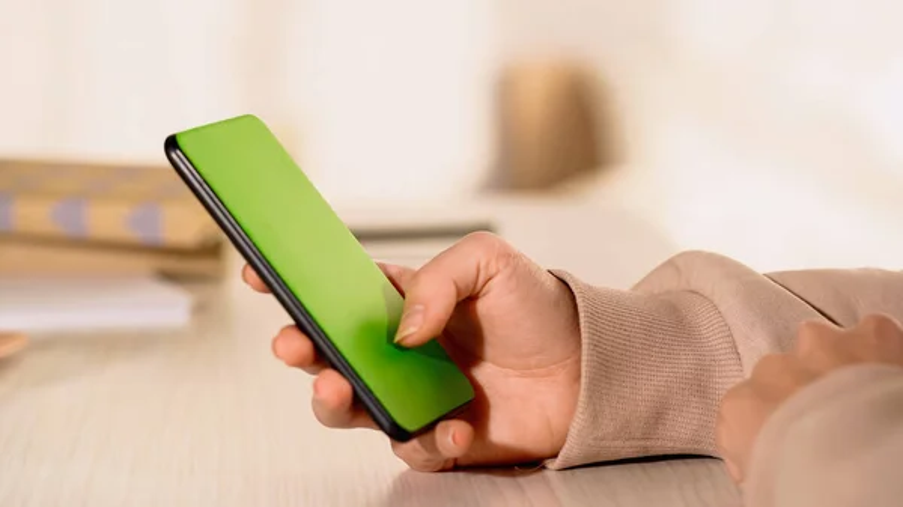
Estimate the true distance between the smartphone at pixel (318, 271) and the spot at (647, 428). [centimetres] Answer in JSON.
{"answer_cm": 15.2}
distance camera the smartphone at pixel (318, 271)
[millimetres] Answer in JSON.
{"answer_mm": 716}
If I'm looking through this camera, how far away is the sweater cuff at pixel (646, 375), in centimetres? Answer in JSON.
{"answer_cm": 77.1}
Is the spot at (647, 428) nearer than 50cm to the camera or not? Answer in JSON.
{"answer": false}
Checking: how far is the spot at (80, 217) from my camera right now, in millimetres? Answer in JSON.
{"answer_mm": 1148}
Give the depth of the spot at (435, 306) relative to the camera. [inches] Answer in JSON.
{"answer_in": 28.4}
